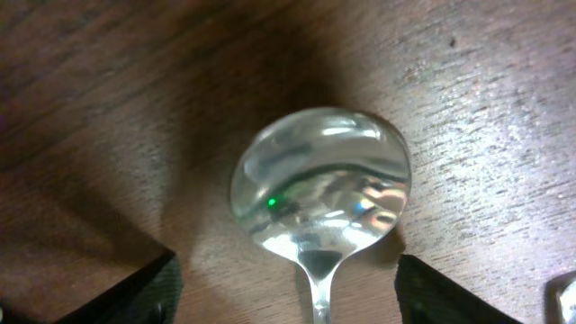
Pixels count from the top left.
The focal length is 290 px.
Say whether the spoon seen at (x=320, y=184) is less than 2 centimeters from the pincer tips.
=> No.
